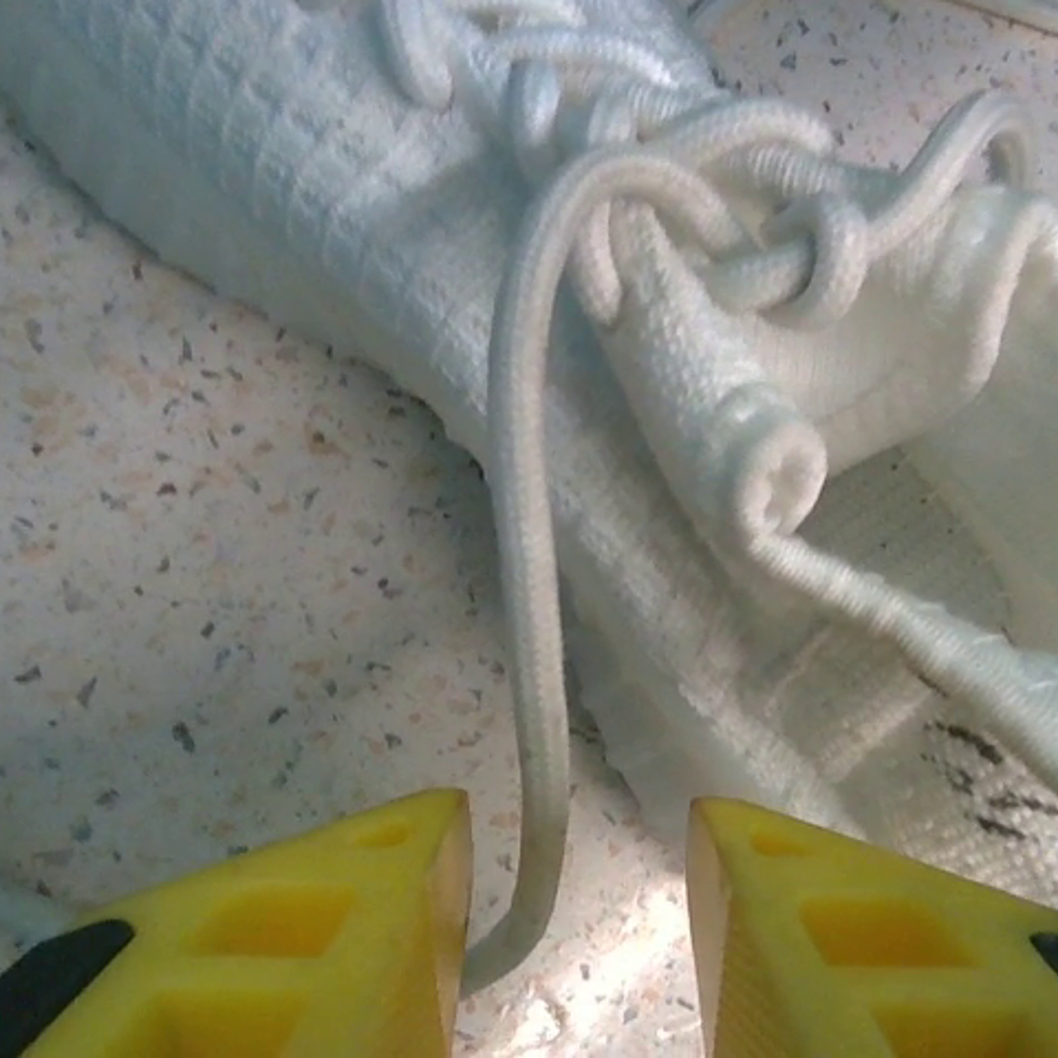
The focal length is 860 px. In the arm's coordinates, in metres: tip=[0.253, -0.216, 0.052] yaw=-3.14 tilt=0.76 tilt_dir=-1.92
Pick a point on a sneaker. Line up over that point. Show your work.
Sneaker: pixel (258, 177)
Spot straight below the gripper: (497, 809)
Error right in the picture ≈ -0.040 m
Error up in the picture ≈ 0.077 m
Picture right, in the arm's axes = (cos(yaw), sin(yaw)) = (cos(-3.14), sin(-3.14)) = (-1.000, -0.002)
Picture up, in the arm's axes = (-sin(yaw), cos(yaw)) = (0.002, -1.000)
Move = error right × picture right + error up × picture up = -0.040 × (-1.000, -0.002) + 0.077 × (0.002, -1.000) = (0.040, -0.077) m
New position = tip + move = (0.253, -0.216) + (0.040, -0.077) = (0.293, -0.293) m
Length of the move = √(0.040² + (-0.077)²) = 0.087 m
Lined up before moving (within 0.02 m)? 0.087 ≥ 0.02, so no
